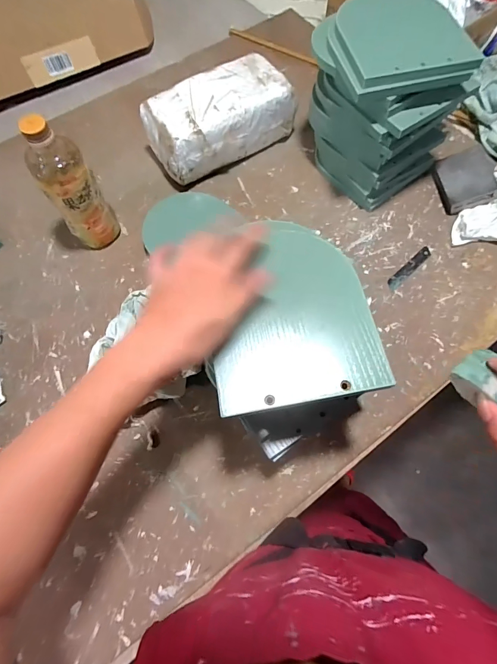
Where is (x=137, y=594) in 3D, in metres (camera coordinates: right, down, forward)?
(-0.126, 0.299, 0.402)

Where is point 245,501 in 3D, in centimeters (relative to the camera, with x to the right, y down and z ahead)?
(-0.4, 20.9, 43.2)

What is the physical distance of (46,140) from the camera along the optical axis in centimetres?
41.9

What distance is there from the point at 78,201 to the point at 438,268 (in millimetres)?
543

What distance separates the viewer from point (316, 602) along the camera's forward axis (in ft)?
0.680

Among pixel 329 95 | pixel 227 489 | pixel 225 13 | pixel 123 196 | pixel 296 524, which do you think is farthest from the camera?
pixel 225 13

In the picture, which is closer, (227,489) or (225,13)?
(227,489)

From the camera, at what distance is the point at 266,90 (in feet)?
1.869

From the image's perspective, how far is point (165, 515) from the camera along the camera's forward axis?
430 millimetres

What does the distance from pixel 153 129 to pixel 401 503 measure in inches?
55.64

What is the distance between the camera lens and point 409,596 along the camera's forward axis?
22.0 centimetres

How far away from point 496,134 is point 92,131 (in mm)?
756

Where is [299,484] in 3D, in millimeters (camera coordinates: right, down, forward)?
(64, 190, 436)

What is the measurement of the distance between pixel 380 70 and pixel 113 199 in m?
0.457

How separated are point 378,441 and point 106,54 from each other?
915mm

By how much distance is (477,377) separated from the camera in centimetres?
25.5

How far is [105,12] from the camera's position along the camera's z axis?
70.2 centimetres

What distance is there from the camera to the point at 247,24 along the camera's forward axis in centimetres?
80.9

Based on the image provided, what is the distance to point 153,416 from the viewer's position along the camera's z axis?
475mm

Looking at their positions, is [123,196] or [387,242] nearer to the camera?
[387,242]

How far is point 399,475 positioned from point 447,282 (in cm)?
101.9

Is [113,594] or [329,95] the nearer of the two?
[113,594]

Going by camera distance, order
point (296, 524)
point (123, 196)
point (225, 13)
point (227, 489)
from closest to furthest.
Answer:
point (296, 524), point (227, 489), point (123, 196), point (225, 13)
